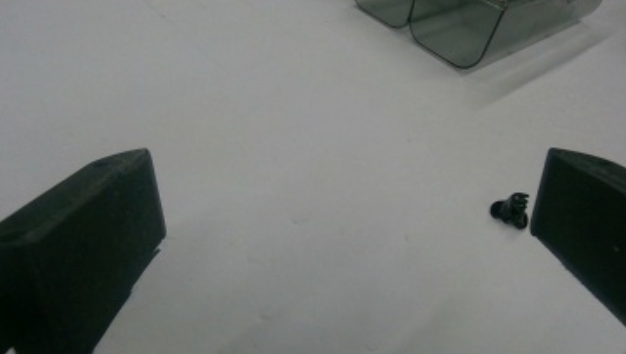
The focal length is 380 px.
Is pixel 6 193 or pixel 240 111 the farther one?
pixel 240 111

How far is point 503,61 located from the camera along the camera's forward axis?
262 mm

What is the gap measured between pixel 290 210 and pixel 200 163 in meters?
0.046

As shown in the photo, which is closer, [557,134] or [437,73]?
[557,134]

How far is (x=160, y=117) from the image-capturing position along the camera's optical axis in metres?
0.186

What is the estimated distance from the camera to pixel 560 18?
0.282 meters

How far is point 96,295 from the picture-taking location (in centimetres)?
6.4

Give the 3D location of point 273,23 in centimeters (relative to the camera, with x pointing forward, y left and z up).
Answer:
(26.3, 2.7, 10.6)

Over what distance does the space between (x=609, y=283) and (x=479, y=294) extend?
0.075m

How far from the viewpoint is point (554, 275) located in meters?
0.147

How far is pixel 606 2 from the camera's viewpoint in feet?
1.241

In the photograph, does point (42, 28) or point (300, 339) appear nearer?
point (300, 339)

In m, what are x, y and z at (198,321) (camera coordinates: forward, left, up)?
(0.122, 0.037, -0.047)

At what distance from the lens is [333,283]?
136mm

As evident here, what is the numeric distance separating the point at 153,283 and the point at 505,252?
0.447 ft

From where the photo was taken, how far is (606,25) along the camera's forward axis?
33.6 centimetres

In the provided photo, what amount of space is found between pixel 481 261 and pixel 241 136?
0.395 ft

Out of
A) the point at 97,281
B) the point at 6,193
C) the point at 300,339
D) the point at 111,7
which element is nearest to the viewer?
the point at 97,281

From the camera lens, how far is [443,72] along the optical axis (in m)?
0.243

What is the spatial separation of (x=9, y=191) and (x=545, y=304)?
20.9cm

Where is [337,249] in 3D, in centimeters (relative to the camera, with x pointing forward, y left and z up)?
(14.6, -1.0, -2.8)

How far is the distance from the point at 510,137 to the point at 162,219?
18.9 cm

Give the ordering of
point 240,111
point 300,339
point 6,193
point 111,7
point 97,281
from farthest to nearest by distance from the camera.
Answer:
point 111,7 > point 240,111 > point 6,193 > point 300,339 > point 97,281
